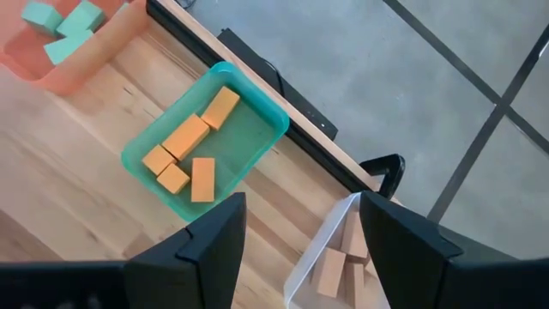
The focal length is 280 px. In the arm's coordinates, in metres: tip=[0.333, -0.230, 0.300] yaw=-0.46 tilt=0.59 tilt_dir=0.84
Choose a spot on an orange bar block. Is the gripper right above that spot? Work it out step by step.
Orange bar block: at (202, 185)
Where the gripper would land: (250, 210)
Offset right in the picture ≈ -0.068 m
Offset up in the picture ≈ 0.033 m
Picture right, in the arm's axes = (cos(yaw), sin(yaw)) = (cos(-0.46), sin(-0.46)) = (0.896, -0.444)
Picture up, in the arm's axes = (-sin(yaw), cos(yaw)) = (0.444, 0.896)
Move = offset right * picture right + offset up * picture up = -0.068 * (0.896, -0.444) + 0.033 * (0.444, 0.896) = (-0.046, 0.060) m
Target = tip + move = (0.333, -0.230) + (-0.046, 0.060) = (0.287, -0.170) m
Distance to move = sqrt((-0.046)^2 + 0.060^2) = 0.076 m
Lined up (within 0.02 m)? 0.076 >= 0.02, so no
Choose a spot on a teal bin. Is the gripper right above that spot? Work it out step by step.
Teal bin: at (256, 124)
Where the gripper would land: (250, 210)
Offset right in the picture ≈ 0.006 m
Offset up in the picture ≈ 0.130 m
Picture right, in the arm's axes = (cos(yaw), sin(yaw)) = (cos(-0.46), sin(-0.46)) = (0.896, -0.444)
Picture up, in the arm's axes = (-sin(yaw), cos(yaw)) = (0.444, 0.896)
Move = offset right * picture right + offset up * picture up = 0.006 * (0.896, -0.444) + 0.130 * (0.444, 0.896) = (0.063, 0.114) m
Target = tip + move = (0.333, -0.230) + (0.063, 0.114) = (0.396, -0.116) m
Distance to move = sqrt(0.063^2 + 0.114^2) = 0.130 m
Lined up (within 0.02 m)? 0.130 >= 0.02, so no
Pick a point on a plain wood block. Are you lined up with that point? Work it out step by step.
Plain wood block: at (328, 266)
Where the gripper would land: (250, 210)
Offset right in the picture ≈ 0.111 m
Offset up in the picture ≈ -0.078 m
Picture right, in the arm's axes = (cos(yaw), sin(yaw)) = (cos(-0.46), sin(-0.46)) = (0.896, -0.444)
Picture up, in the arm's axes = (-sin(yaw), cos(yaw)) = (0.444, 0.896)
Move = offset right * picture right + offset up * picture up = 0.111 * (0.896, -0.444) + (-0.078) * (0.444, 0.896) = (0.065, -0.119) m
Target = tip + move = (0.333, -0.230) + (0.065, -0.119) = (0.398, -0.349) m
Distance to move = sqrt(0.065^2 + (-0.119)^2) = 0.136 m
Lined up (within 0.02 m)? 0.136 >= 0.02, so no
